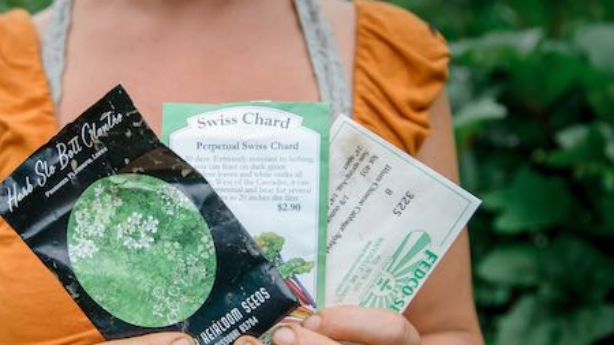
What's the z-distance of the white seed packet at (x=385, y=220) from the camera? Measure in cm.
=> ~61.6 cm
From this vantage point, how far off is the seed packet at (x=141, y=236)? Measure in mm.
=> ~587 mm
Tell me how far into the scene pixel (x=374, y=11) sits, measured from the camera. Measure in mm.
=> ~713 mm
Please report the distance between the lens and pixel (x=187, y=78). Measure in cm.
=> ~69.2 cm
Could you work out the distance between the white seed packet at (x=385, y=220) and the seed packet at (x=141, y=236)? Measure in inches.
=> ~4.9 in
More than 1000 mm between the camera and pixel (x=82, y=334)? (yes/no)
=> No
